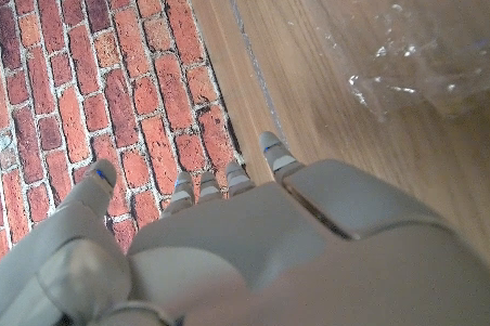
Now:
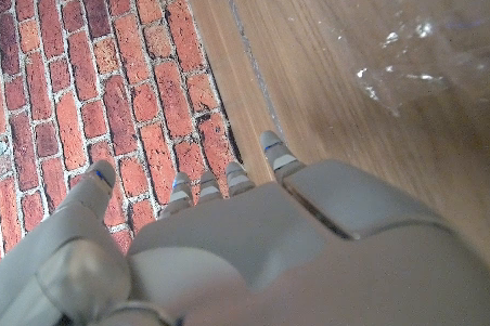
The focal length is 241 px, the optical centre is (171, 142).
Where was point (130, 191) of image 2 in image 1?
[132, 182]
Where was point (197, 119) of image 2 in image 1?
[197, 112]
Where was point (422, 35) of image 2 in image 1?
[406, 54]
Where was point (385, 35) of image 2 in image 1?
[375, 48]
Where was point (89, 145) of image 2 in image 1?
[92, 138]
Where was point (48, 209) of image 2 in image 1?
[53, 201]
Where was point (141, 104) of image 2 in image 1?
[142, 97]
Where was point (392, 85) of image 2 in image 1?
[379, 94]
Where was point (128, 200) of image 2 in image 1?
[130, 191]
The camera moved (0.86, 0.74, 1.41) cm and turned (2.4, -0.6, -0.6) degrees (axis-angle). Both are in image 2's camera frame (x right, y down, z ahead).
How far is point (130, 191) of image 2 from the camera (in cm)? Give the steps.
In image 1: (132, 182)
Lens distortion: small
With the camera's turn undone = (132, 182) rotated by (-2.4, 0.6, 0.6) degrees = (134, 192)
Shift in x = 134 - 130 = 4 px, too small to triangulate
Depth by eye: about 56.9 cm
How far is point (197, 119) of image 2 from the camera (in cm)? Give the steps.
In image 1: (197, 112)
Lens distortion: small
With the camera's turn undone = (197, 112) rotated by (-2.4, 0.6, 0.6) degrees = (200, 122)
Shift in x = 200 - 197 = 3 px, too small to triangulate
Depth by eye: about 57.0 cm
